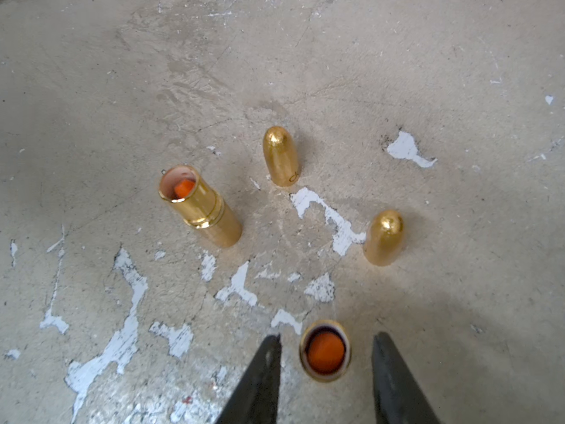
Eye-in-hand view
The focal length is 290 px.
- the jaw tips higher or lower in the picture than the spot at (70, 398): higher
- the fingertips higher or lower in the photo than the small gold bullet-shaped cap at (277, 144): lower
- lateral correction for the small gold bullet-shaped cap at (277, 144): left
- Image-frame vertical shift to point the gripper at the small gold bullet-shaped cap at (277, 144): up
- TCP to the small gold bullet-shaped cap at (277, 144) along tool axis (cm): 8.3
